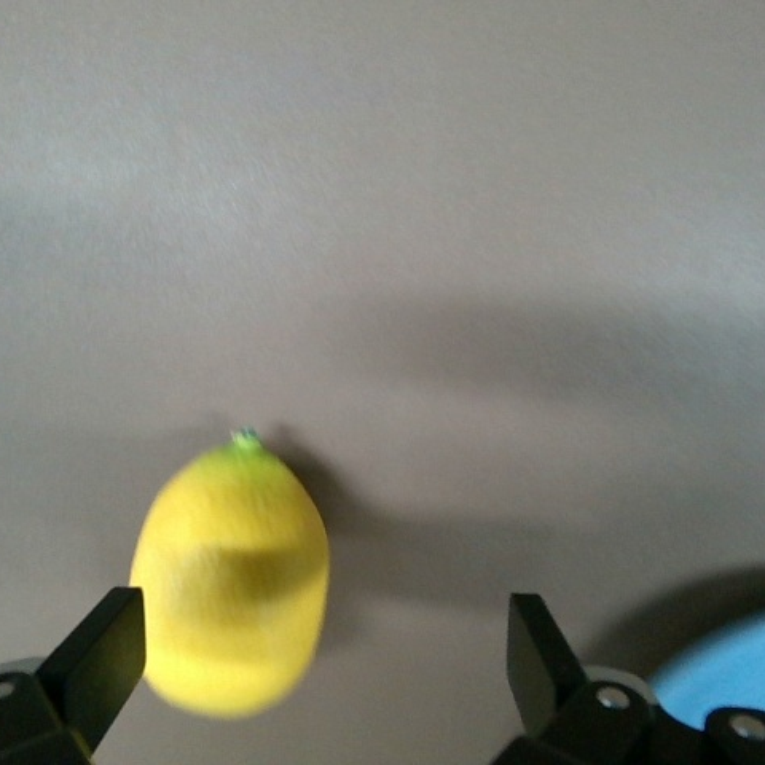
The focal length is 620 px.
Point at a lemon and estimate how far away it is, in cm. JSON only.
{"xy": [230, 577], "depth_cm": 17.5}
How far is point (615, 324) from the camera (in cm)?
21.2
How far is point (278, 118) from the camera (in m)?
0.204
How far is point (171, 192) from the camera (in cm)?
21.0
